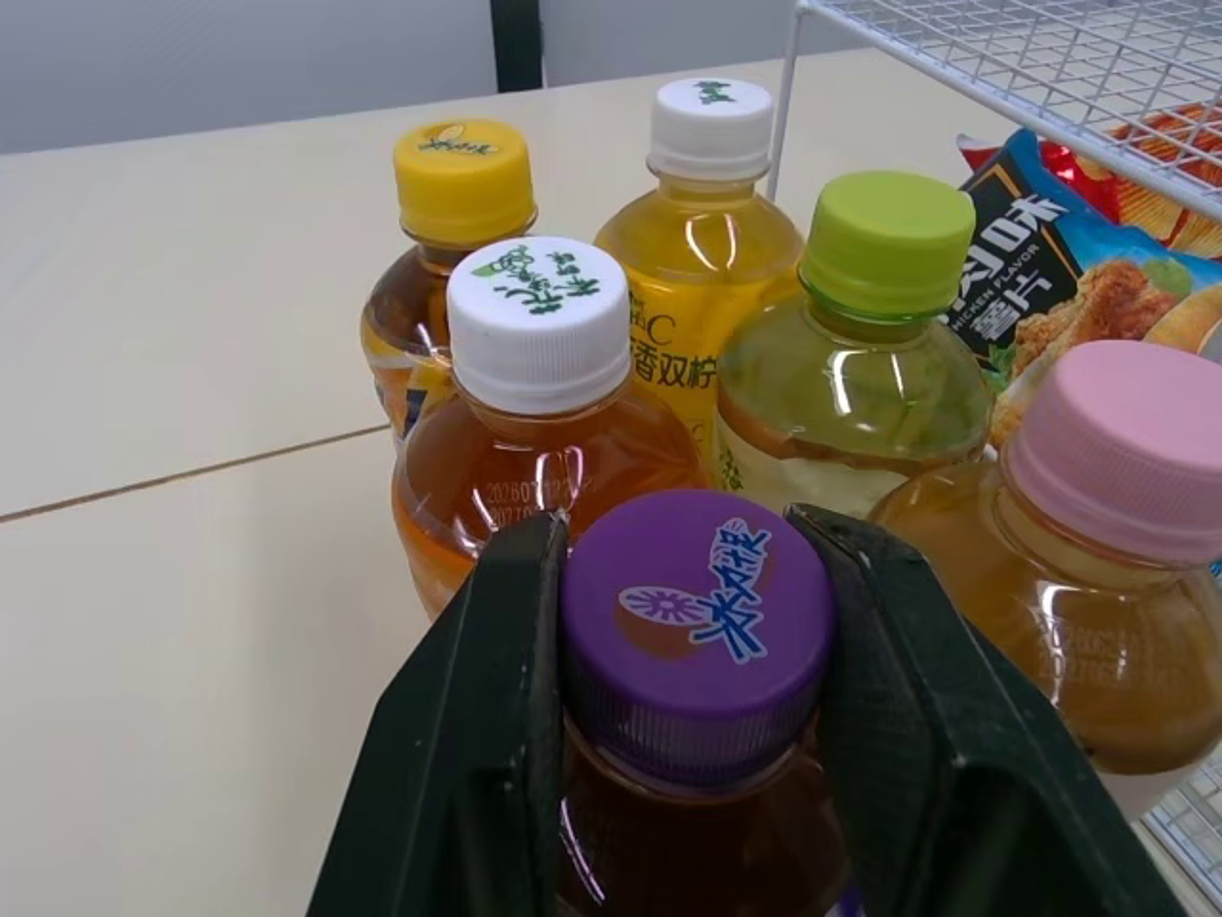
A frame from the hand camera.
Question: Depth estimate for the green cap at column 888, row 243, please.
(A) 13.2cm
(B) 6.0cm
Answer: A

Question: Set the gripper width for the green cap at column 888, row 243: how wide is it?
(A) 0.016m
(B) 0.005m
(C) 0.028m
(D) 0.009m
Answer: C

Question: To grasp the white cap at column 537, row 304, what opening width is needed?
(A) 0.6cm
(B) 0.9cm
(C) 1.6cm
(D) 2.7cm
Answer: D

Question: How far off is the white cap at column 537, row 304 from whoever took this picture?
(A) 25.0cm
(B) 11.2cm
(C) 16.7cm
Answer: B

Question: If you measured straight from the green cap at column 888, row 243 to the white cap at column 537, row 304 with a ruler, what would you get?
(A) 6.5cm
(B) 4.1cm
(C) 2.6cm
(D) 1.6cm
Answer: A

